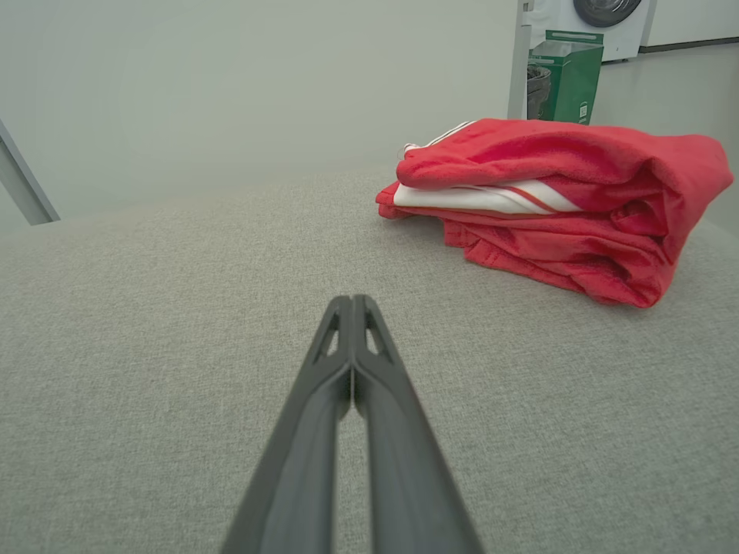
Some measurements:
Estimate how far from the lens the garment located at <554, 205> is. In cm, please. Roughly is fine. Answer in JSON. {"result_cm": 23}
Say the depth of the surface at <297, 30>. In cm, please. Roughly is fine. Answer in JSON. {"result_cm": 59}
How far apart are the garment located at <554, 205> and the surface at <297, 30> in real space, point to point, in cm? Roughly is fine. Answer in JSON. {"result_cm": 55}
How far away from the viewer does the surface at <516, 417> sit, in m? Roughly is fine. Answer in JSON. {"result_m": 0.19}
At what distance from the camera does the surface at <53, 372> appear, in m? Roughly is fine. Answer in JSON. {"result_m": 0.22}
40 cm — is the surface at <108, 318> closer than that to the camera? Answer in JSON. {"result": true}
